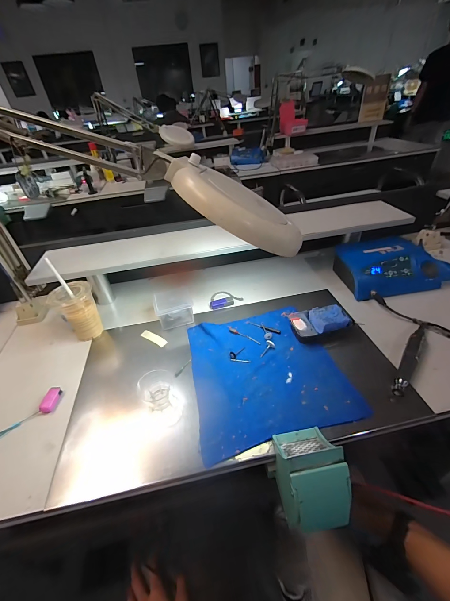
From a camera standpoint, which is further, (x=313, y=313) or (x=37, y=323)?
(x=37, y=323)

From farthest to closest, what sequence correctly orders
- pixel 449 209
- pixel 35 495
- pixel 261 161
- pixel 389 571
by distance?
pixel 261 161
pixel 449 209
pixel 389 571
pixel 35 495

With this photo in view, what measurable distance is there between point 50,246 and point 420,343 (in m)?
0.90

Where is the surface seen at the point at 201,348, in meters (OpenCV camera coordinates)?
(-0.050, 0.103, 0.568)

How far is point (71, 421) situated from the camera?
1.551 feet

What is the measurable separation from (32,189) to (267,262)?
60.2cm

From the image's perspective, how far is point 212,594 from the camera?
0.72 m

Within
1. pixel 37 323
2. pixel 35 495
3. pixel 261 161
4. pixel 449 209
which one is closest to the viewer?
pixel 35 495

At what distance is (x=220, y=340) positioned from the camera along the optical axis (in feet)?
1.92

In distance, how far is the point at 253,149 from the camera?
2.06 metres

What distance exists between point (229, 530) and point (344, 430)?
67.0 cm

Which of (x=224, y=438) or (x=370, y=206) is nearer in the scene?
(x=224, y=438)

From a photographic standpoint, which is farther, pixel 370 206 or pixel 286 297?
pixel 370 206

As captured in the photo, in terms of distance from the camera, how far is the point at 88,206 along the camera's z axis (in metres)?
1.62

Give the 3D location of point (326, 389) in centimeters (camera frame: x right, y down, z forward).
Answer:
(18.1, 16.0, 47.7)

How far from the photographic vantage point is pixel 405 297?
2.442 feet

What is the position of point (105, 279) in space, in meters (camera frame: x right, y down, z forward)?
(-0.320, -0.056, 0.711)

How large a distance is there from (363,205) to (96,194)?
1476mm

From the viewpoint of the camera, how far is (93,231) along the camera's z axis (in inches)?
67.26

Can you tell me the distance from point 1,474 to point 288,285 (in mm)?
701

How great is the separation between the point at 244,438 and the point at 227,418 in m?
0.04

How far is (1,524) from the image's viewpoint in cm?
37.1

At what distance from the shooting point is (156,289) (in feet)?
2.53
